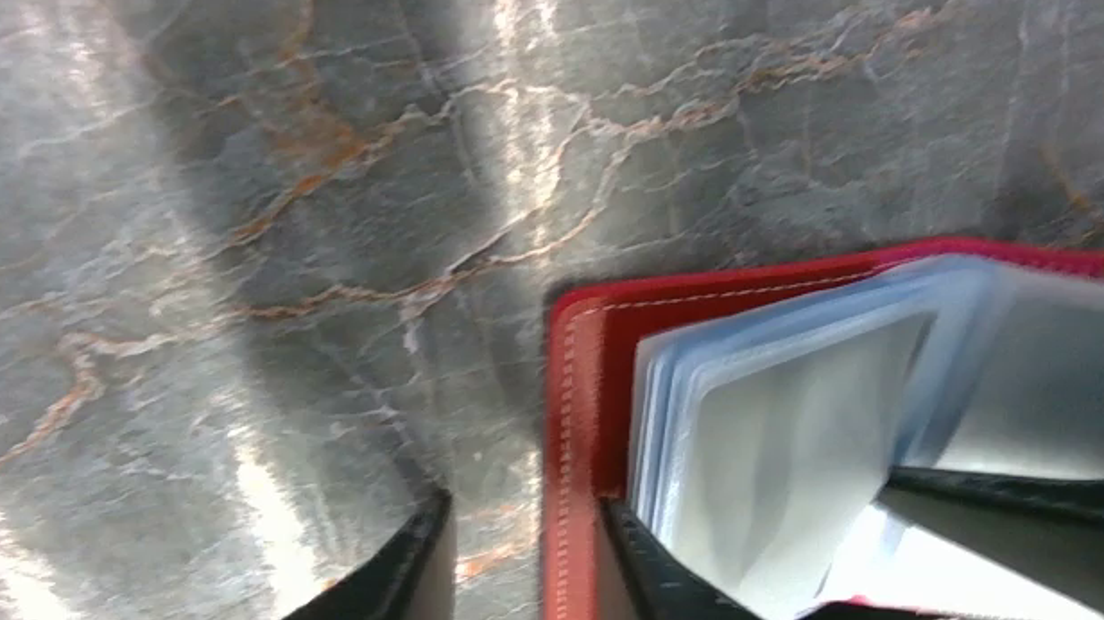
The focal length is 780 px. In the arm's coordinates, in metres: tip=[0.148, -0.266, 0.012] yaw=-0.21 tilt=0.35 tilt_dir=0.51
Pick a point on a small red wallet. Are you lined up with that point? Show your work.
Small red wallet: pixel (608, 316)
Going straight down, the gripper lands at: (516, 498)
Error right in the picture ≈ 0.016 m
Error up in the picture ≈ 0.040 m
Picture right, in the arm's axes = (cos(yaw), sin(yaw)) = (cos(-0.21), sin(-0.21)) = (0.978, -0.208)
Picture up, in the arm's axes = (-sin(yaw), cos(yaw)) = (0.208, 0.978)
Move = error right · picture right + error up · picture up = 0.016 · (0.978, -0.208) + 0.040 · (0.208, 0.978) = (0.024, 0.036) m
Goal = tip + move = (0.148, -0.266) + (0.024, 0.036) = (0.172, -0.230) m
Distance to move = √(0.024² + 0.036²) = 0.043 m
Lined up (within 0.02 m)? 0.043 ≥ 0.02, so no
